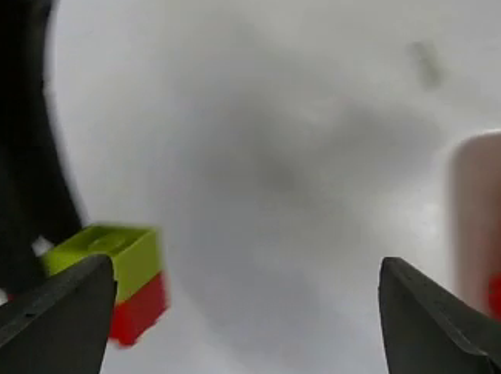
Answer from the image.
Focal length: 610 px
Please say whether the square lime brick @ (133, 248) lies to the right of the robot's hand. No
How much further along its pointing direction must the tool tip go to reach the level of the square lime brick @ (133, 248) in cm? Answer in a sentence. The fingertips would draw even with the square lime brick @ (133, 248) after a forward move of 5.4 centimetres.
